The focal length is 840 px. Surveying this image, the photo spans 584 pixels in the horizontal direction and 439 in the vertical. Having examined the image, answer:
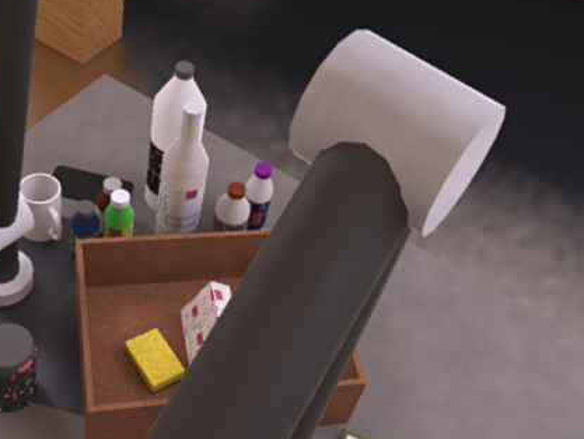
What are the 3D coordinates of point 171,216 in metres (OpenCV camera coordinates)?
(-0.206, -0.005, 1.436)

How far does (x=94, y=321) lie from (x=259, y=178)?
1.196ft

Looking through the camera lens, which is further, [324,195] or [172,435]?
[324,195]

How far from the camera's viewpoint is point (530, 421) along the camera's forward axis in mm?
1403

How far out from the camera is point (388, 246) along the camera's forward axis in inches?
23.10

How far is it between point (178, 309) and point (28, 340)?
0.293 metres

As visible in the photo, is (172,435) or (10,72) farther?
(10,72)

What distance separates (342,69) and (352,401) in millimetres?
791

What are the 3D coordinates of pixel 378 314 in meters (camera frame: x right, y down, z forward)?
(0.152, 0.167, 1.487)

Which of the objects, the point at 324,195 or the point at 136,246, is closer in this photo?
the point at 324,195

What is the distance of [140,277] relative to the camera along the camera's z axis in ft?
4.638

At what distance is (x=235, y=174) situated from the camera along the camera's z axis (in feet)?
5.407

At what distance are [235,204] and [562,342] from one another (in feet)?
2.083

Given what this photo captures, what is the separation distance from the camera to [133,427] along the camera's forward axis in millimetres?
1191

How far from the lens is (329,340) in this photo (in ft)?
1.858

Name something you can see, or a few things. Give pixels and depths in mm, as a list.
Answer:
- bottle [118,216]: 1377 mm
- mug [42,211]: 1394 mm

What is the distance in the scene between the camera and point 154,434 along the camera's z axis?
0.552 m

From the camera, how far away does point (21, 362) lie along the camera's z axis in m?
1.156
